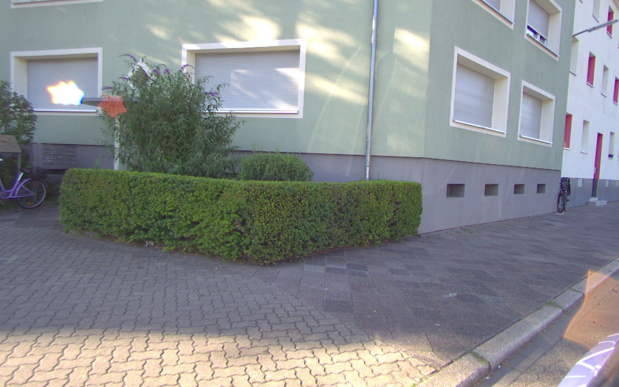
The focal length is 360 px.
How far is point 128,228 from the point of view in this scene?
535cm

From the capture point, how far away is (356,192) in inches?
236

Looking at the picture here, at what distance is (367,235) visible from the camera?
6.40 metres

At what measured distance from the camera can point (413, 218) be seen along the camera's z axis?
23.7 feet

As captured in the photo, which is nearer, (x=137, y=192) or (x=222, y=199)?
(x=222, y=199)

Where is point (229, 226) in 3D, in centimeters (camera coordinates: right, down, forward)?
(-108, 43, 487)

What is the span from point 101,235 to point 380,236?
15.3ft

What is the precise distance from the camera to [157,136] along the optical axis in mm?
6068

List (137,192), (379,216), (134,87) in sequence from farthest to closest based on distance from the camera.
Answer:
(379,216) → (134,87) → (137,192)

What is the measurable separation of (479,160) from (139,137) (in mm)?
7978

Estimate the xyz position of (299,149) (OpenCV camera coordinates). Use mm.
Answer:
(-182, -798, 6867)

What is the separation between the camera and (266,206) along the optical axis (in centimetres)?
477

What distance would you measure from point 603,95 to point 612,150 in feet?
12.9

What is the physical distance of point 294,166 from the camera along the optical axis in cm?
643

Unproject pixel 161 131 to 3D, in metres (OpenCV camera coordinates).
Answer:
(-2.46, -0.99, 5.96)

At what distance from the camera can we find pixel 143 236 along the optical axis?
17.3 feet

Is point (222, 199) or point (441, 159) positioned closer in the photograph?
point (222, 199)

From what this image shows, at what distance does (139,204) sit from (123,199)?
31cm

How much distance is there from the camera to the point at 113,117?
5.93 m

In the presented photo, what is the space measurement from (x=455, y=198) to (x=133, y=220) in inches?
276

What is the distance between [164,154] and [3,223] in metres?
3.08

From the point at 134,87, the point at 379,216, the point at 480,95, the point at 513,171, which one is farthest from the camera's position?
the point at 513,171

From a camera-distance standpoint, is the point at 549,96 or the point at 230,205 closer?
the point at 230,205
